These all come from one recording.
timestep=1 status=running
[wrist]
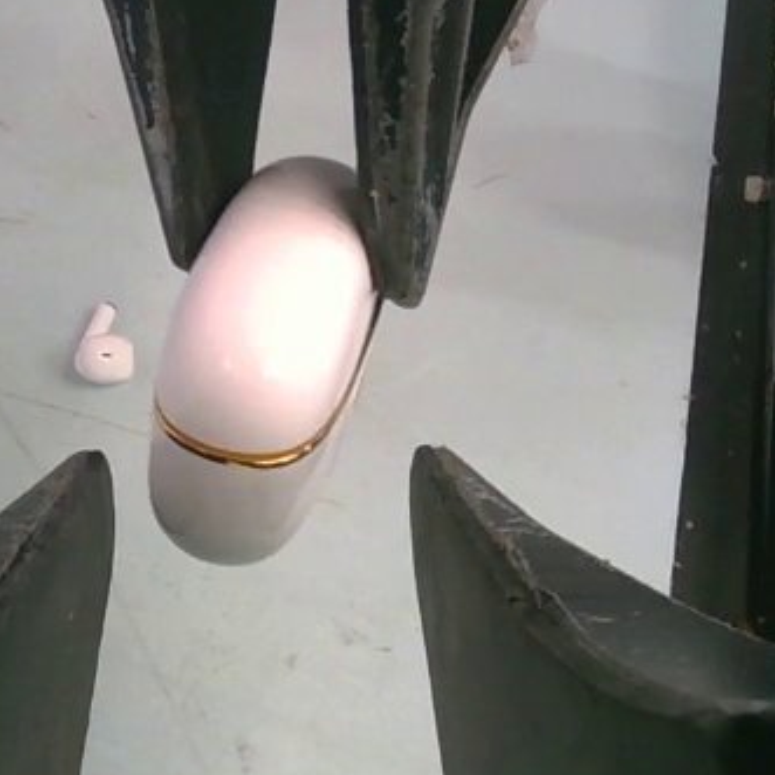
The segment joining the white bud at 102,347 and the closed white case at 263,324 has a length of 0.204 m.
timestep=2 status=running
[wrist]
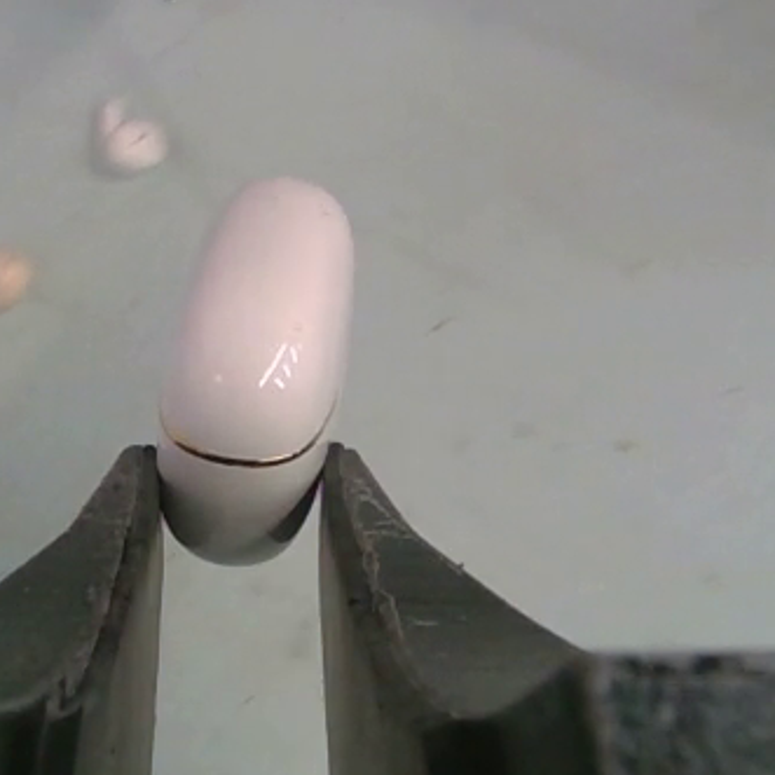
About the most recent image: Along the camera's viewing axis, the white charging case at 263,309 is 0.125 m out.
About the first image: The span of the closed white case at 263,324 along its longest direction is 0.054 m.
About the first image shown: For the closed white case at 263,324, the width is 0.024 m.
